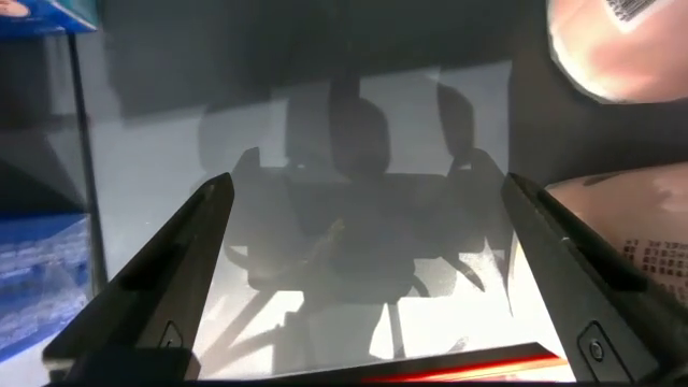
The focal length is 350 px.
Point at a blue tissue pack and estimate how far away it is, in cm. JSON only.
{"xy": [44, 241], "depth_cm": 15.3}
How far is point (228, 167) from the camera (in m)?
0.184
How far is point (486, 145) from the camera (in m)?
0.182
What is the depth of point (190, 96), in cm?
18.5
